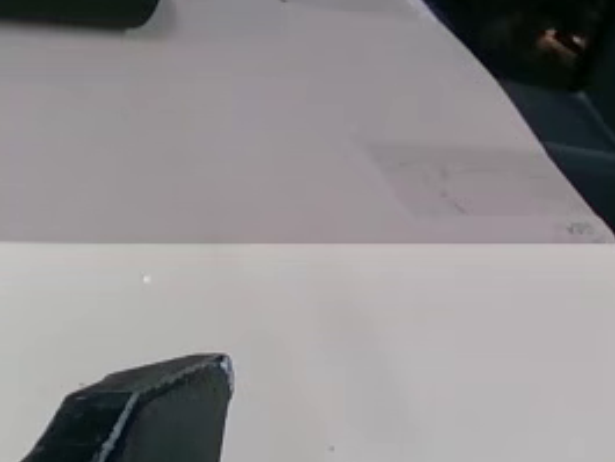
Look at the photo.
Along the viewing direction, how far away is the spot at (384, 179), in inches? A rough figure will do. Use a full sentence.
The spot at (384, 179) appears at a camera distance of 15 inches.
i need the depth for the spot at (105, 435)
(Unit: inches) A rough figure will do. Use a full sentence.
The distance from the camera to the spot at (105, 435) is 3 inches.
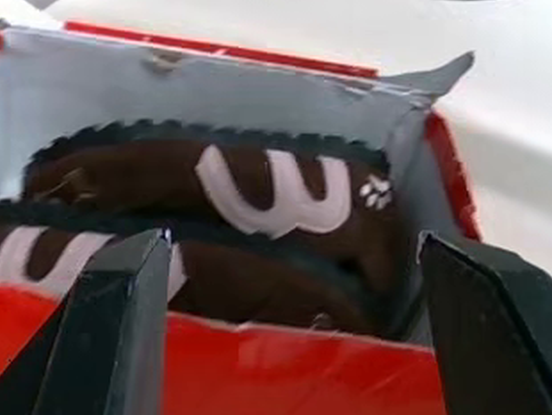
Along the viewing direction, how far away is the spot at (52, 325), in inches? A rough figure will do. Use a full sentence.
The spot at (52, 325) appears at a camera distance of 3 inches.
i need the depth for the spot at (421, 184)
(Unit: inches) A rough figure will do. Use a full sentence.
The distance from the camera to the spot at (421, 184) is 11 inches.
